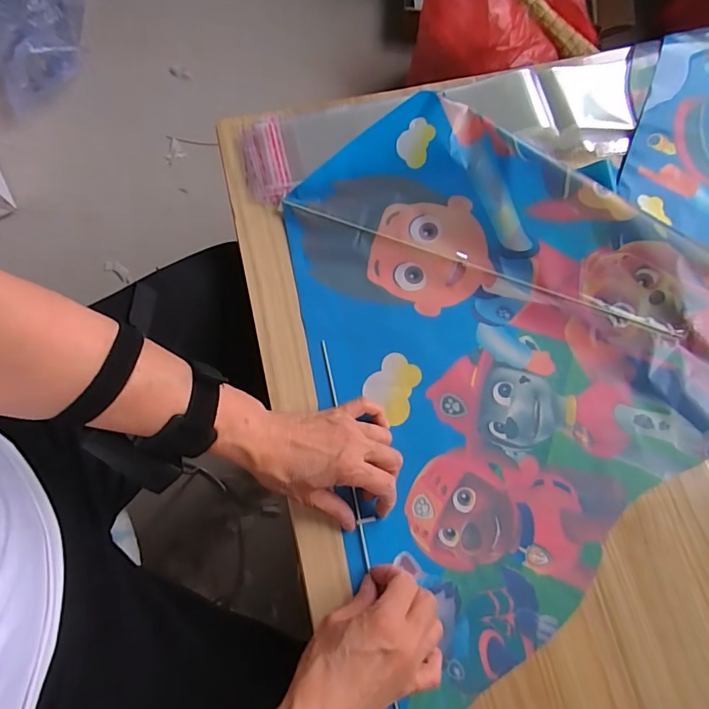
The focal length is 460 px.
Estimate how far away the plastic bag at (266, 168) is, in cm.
52.3
